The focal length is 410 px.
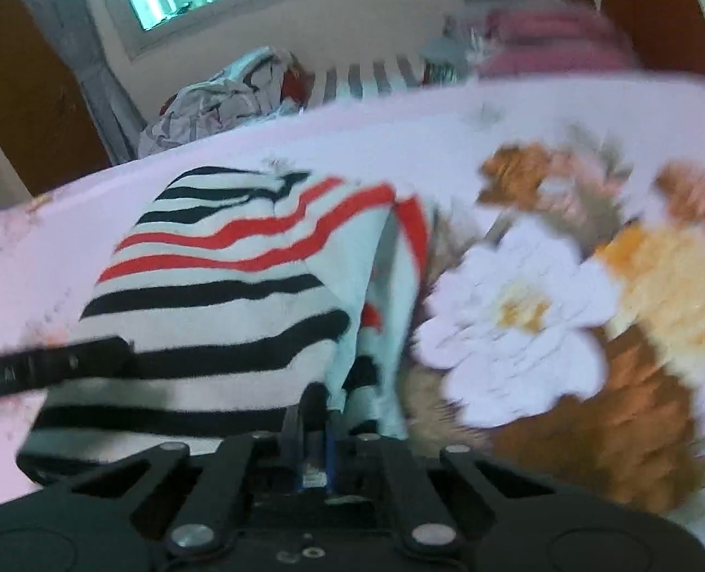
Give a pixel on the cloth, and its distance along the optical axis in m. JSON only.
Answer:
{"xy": [225, 289], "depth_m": 0.200}

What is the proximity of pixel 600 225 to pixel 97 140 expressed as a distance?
231.7cm

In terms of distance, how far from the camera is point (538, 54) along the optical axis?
0.746 metres

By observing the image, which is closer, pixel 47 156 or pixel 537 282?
pixel 537 282

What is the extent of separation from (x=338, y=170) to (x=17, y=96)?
243.7 cm

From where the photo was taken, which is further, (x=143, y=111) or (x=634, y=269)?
(x=143, y=111)

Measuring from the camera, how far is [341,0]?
1.458 meters

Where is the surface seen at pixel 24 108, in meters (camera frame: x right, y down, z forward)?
(-1.848, -1.103, 1.629)

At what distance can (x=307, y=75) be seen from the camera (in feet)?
5.242

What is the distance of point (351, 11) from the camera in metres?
1.488

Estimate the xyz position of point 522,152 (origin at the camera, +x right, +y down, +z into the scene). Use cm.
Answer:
(16.0, -12.7, 34.6)

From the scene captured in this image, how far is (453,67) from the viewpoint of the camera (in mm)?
940

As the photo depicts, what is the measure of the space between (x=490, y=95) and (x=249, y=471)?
49.1 cm

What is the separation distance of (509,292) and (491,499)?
0.198 meters

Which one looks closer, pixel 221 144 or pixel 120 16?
pixel 221 144

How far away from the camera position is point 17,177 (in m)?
1.962

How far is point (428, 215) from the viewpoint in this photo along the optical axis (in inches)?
12.37

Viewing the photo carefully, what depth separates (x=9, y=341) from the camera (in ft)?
1.115
